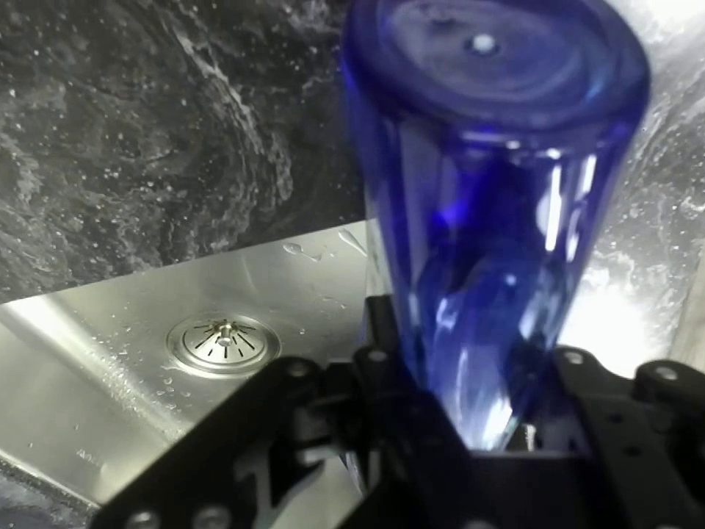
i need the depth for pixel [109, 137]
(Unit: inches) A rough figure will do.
8
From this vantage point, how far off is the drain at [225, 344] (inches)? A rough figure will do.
22
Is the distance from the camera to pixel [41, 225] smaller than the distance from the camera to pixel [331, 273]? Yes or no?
Yes.
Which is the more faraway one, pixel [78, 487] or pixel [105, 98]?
pixel [78, 487]
